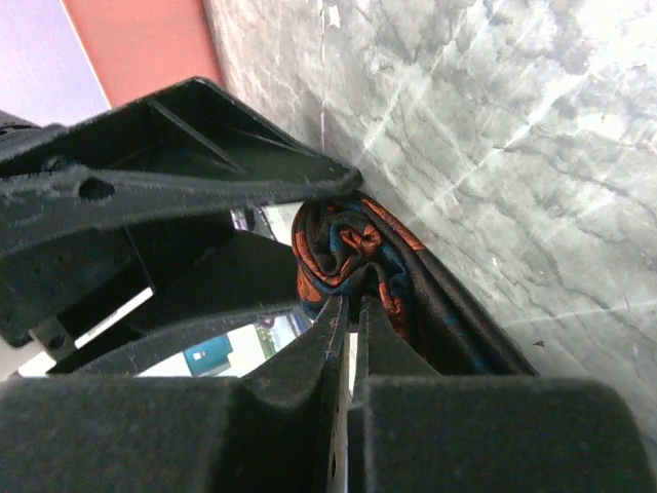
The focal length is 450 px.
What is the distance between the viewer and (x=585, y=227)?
7.0cm

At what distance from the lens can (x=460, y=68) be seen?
0.086m

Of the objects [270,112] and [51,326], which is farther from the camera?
[270,112]

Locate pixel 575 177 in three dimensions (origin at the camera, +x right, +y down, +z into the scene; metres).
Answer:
(0.040, -0.011, 0.068)

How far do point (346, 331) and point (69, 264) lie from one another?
0.390ft

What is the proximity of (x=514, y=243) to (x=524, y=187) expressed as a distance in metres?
0.014

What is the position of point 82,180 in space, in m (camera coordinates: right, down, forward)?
(-0.073, -0.020, 0.140)

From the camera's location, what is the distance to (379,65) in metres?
0.117

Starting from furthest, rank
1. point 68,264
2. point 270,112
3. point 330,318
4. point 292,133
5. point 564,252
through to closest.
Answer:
point 270,112
point 292,133
point 68,264
point 330,318
point 564,252

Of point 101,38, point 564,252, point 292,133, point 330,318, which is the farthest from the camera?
point 101,38

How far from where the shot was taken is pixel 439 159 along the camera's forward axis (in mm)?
105

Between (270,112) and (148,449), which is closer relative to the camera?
(148,449)

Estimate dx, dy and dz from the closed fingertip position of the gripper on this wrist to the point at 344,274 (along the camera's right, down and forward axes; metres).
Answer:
(-0.005, -0.009, -0.006)

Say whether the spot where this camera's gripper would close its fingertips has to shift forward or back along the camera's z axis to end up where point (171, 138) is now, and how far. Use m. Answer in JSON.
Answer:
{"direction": "forward", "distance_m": 0.023}

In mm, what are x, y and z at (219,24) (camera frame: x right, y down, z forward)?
(-72, -148, 304)

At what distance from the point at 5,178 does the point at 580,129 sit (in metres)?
0.156

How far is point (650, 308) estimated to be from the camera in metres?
0.063

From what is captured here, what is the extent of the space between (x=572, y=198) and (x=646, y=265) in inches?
0.61

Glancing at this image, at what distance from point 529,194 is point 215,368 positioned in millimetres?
2870

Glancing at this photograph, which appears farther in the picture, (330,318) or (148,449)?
(330,318)

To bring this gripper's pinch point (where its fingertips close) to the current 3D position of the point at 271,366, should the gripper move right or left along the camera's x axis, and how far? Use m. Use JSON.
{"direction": "left", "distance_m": 0.021}

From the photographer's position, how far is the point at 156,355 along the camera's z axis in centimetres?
19.3

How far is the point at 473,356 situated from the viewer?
0.110 meters

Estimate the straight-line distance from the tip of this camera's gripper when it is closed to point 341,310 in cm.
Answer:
2.9

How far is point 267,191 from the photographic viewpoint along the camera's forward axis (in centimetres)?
15.1

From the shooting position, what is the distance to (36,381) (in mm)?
36

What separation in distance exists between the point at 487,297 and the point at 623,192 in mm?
50
